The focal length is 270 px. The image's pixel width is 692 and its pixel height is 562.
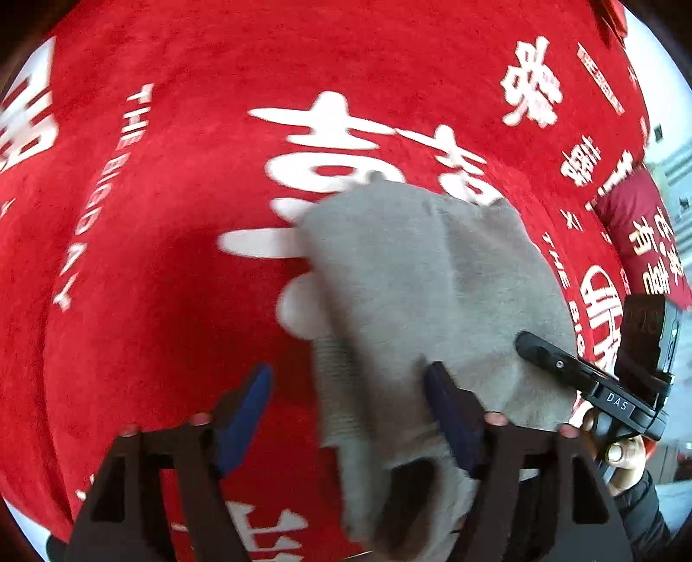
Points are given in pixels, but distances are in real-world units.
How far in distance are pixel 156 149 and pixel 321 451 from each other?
0.321 metres

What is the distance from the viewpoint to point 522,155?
40.6 centimetres

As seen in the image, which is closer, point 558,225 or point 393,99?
point 393,99

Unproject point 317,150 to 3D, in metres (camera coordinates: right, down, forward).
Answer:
(-0.033, -0.151, 0.249)

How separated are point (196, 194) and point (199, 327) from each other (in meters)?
0.116

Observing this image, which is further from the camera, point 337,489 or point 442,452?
point 337,489

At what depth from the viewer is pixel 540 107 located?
300mm

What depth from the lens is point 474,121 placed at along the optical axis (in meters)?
0.331

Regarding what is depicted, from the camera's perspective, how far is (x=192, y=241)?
170 millimetres

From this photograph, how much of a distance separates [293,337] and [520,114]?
500mm

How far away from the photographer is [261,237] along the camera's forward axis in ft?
0.612

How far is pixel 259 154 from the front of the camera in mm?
224

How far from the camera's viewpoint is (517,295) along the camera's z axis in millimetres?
167

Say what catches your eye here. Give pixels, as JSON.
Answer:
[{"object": "grey sock", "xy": [424, 277]}]

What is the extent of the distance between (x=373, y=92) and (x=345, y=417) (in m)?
0.359

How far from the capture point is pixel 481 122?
1.088ft

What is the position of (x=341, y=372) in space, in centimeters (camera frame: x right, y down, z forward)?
(-0.4, 4.3, 14.5)

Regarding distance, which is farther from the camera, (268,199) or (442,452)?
(268,199)
